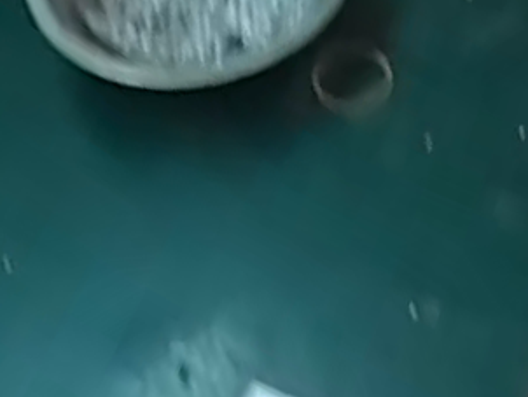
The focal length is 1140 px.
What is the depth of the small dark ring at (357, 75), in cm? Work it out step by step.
Opposite edges: (311, 79), (393, 79)
Physical span ≈ 3.3 cm
Apparent span = 393 − 311 = 82 px
Distance = focal length × physical span / apparent span = 1140 × 3.3 / 82 = 45.9 cm
